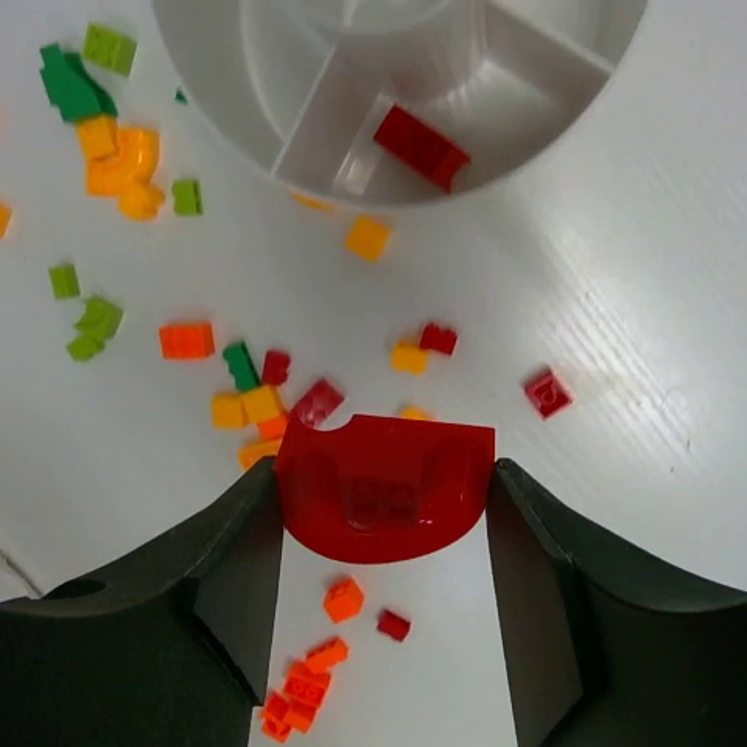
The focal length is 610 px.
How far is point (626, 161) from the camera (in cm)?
25.6
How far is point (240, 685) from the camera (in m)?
0.092
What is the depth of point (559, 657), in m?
0.080
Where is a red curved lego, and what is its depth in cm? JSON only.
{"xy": [378, 489], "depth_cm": 13.4}
